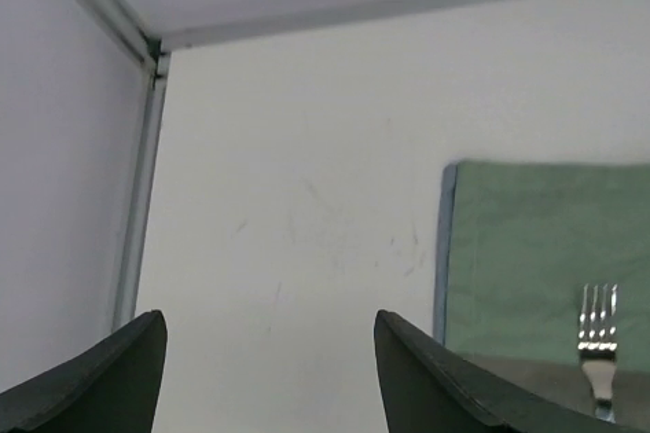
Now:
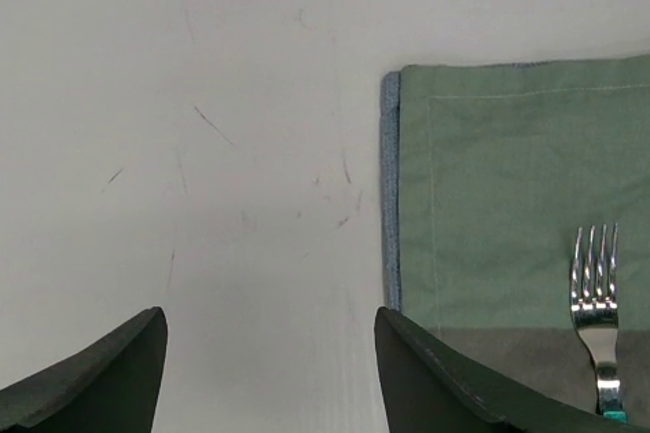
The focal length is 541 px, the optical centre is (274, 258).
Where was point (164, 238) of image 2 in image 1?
[272, 272]
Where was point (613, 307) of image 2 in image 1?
[612, 348]
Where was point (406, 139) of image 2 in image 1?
[458, 213]
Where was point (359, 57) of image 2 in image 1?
[428, 152]
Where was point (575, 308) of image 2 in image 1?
[581, 347]
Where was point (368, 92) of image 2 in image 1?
[433, 178]
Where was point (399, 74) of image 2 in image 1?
[456, 166]
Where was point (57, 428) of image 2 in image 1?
on the gripper
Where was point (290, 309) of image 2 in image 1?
[361, 332]
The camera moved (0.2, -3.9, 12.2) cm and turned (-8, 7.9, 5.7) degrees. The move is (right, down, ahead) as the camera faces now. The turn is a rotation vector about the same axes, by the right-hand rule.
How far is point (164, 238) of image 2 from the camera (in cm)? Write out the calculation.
In image 1: (272, 272)
Lens distortion: small
Without the rotation = (272, 272) rotated by (8, -7.9, -5.7) degrees = (194, 200)
Disparity in y = 200 - 238 = -38 px
Pixels from centre = 200 - 258 = -58 px
Depth = (focal length · move down - pixels from centre · move ahead) / disparity = (541 · (-3.9) - (-58) · 12.2) / (-38) = (-2109.9 - (-707.6)) / (-38) = -1402.3 / (-38) = 36.9 cm
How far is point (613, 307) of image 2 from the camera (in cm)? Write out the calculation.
In image 1: (612, 348)
Lens distortion: small
Without the rotation = (612, 348) rotated by (8, -7.9, -5.7) degrees = (517, 240)
Disparity in x = 517 - 613 = -96 px
Pixels from centre = 517 - 274 = 243 px
Depth = (focal length · move right - pixels from centre · move ahead) / disparity = (541 · 0.2 - 243 · 12.2) / (-96) = (108.2 - 2964.6) / (-96) = -2856.4 / (-96) = 29.8 cm
